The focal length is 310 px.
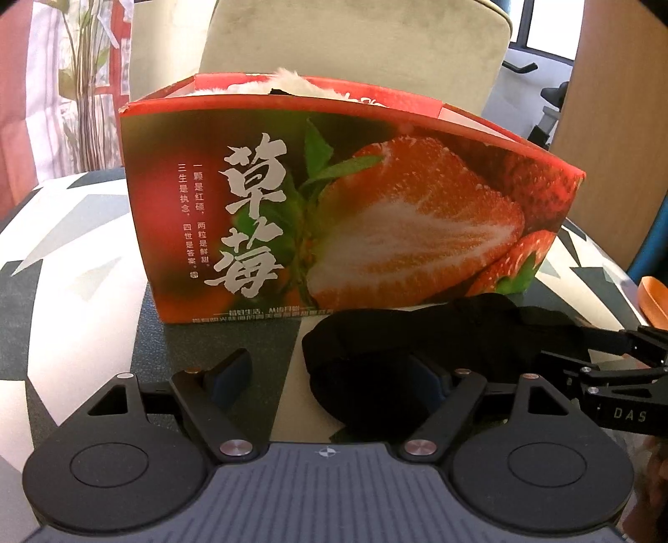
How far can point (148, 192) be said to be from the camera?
0.384ft

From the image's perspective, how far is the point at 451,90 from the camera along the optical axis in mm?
368

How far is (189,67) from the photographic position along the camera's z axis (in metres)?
1.071

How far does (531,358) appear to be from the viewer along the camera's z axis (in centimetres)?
17.4

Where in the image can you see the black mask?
(417, 355)

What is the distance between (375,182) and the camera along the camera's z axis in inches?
5.64

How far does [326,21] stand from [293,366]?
35.8 cm

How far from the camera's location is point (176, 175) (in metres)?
0.117

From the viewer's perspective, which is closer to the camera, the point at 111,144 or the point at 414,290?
the point at 414,290

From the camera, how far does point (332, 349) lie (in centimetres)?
15.9

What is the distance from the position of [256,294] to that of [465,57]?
0.419 m

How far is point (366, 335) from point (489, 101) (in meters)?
1.513

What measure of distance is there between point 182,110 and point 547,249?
0.275 m

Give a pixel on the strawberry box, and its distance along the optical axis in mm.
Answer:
(334, 209), 148 mm

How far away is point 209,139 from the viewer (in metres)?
0.111

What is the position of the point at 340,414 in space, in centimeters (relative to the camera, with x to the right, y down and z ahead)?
(0.5, 6.4, 14.1)

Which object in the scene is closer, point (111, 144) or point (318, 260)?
point (318, 260)

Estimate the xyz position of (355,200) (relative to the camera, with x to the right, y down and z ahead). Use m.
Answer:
(0.013, -0.039, 0.148)

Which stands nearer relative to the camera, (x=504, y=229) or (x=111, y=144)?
(x=504, y=229)
